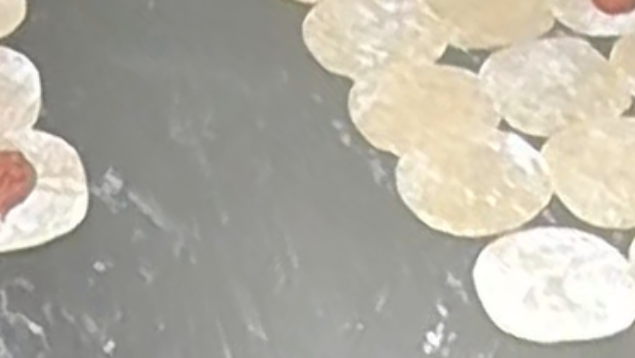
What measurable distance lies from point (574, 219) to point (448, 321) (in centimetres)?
10.6

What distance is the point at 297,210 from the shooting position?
2.147ft

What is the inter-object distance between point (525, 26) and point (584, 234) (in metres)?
0.160

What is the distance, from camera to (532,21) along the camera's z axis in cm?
77.1

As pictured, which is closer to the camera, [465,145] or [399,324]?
[399,324]

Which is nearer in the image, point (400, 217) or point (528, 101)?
point (400, 217)

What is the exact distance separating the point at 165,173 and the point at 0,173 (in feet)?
0.306

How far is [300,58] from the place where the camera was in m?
0.721

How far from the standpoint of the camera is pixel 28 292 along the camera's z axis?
59.8cm

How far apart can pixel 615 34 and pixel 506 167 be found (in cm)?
13.8

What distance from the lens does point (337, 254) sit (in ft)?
2.091

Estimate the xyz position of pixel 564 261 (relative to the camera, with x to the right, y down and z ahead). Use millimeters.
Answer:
(132, 45, 655)

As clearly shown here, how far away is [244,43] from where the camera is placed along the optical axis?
2.373ft

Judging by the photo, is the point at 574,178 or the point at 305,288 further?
the point at 574,178

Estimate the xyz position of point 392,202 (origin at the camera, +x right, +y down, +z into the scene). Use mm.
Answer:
(41, 13, 664)

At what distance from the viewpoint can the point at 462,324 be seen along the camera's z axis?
619mm

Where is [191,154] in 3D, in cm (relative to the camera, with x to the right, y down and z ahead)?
(-7.1, -1.4, 67.3)

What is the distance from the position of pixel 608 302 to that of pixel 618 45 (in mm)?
194

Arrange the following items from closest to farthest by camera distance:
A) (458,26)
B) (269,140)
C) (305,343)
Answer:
(305,343) < (269,140) < (458,26)

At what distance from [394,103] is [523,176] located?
0.283 ft

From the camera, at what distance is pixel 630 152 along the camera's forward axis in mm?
713

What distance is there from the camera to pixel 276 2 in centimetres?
75.4

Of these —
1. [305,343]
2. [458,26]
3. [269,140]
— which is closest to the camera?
[305,343]
